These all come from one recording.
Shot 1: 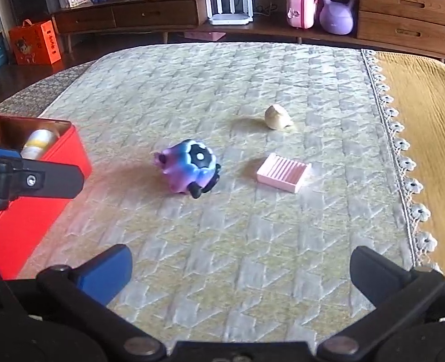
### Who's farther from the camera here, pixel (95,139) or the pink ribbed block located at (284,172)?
Depth comparison of pixel (95,139) and the pink ribbed block located at (284,172): the farther is pixel (95,139).

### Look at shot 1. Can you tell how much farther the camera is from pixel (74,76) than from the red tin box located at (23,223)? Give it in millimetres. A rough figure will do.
Compared with the red tin box located at (23,223), pixel (74,76) is farther from the lens by 332 mm.

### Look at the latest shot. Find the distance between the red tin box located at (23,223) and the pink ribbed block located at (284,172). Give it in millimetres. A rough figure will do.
The Euclidean distance from the red tin box located at (23,223) to the pink ribbed block located at (284,172) measures 257 mm.

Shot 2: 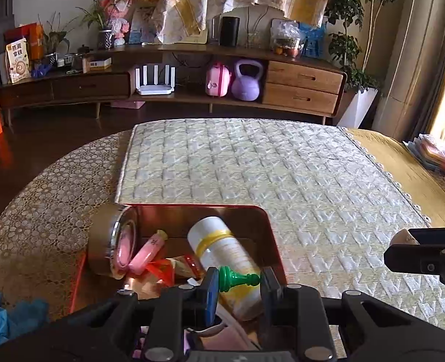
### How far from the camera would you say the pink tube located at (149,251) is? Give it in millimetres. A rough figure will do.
The depth of the pink tube located at (149,251) is 282 mm.

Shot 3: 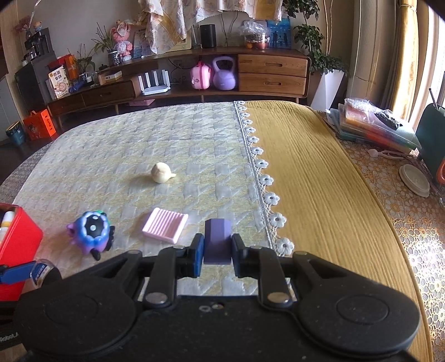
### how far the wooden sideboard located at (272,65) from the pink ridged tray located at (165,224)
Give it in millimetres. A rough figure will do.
The straight-line distance between the wooden sideboard located at (272,65) and the pink ridged tray located at (165,224) is 1424 mm.

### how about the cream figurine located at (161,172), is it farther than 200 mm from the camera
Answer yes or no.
yes

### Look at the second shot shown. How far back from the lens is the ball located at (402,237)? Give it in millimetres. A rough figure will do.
The ball located at (402,237) has a depth from the camera of 157 mm.

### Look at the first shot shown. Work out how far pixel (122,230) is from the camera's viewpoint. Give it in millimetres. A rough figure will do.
The scene depth at pixel (122,230) is 301 mm.

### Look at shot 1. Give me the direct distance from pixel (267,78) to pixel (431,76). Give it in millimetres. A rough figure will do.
Pixel (267,78) and pixel (431,76) sit about 283 mm from each other.

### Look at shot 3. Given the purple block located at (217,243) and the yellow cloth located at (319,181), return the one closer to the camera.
Comparing the purple block located at (217,243) with the yellow cloth located at (319,181), the nearer to the camera is the purple block.

